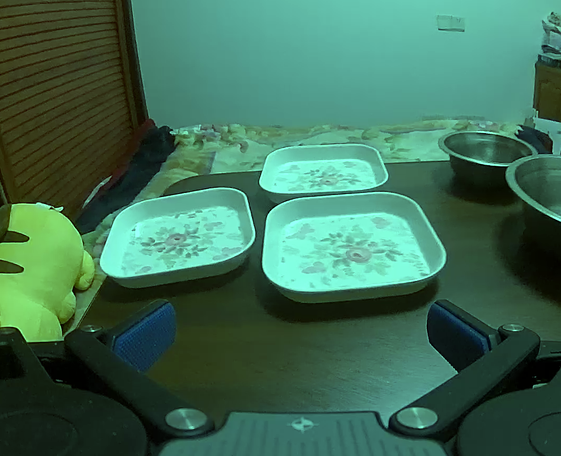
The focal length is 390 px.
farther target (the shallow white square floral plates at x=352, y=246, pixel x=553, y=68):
pixel x=553, y=68
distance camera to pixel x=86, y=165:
39.6 in
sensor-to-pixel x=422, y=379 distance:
8.5 in
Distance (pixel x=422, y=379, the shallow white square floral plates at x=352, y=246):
6.0 in
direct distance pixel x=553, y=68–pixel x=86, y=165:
88.9 in
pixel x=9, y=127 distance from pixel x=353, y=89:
71.2 in
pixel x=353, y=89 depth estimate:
81.7 in
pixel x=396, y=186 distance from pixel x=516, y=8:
83.5 in
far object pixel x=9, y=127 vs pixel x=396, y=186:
pixel x=9, y=127
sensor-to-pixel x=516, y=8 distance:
66.6 in
